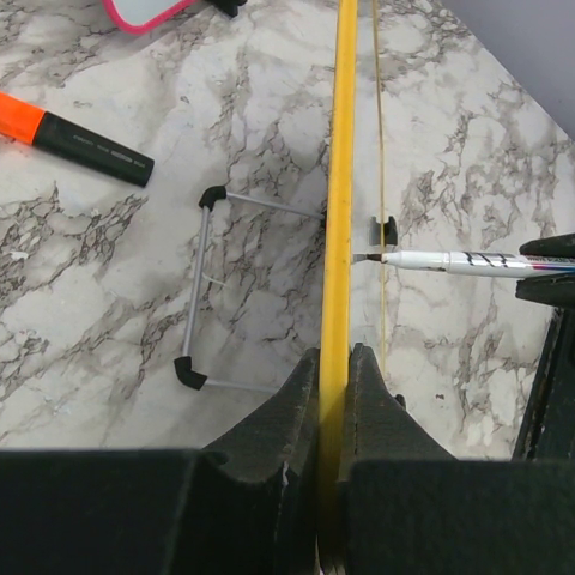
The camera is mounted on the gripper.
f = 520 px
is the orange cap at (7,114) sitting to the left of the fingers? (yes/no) yes
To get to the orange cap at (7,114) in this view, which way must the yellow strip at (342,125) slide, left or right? left
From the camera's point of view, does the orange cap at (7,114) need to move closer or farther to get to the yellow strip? closer
